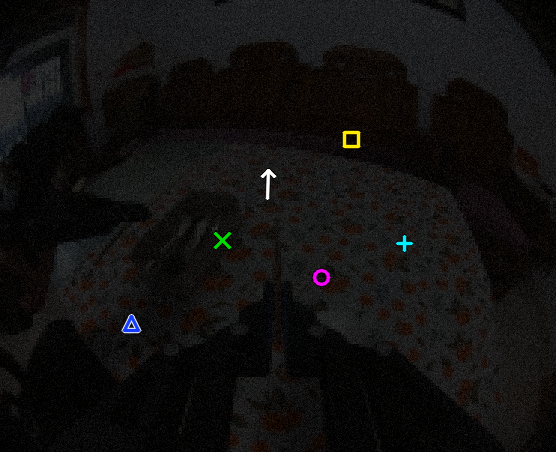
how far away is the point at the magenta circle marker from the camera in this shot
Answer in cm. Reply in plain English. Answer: The depth is 32cm.
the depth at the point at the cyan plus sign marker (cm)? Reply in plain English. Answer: The camera is 37cm from the point at the cyan plus sign marker.
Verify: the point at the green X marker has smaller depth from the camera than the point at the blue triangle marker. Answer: no
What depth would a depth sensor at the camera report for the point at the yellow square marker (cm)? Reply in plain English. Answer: Close to 117cm.
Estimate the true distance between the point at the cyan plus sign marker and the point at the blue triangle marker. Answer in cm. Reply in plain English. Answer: Around 50cm.
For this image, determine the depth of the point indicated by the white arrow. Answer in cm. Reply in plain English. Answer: Its depth is about 59cm.
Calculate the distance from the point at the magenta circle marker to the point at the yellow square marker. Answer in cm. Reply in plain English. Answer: My estimate is 114cm.
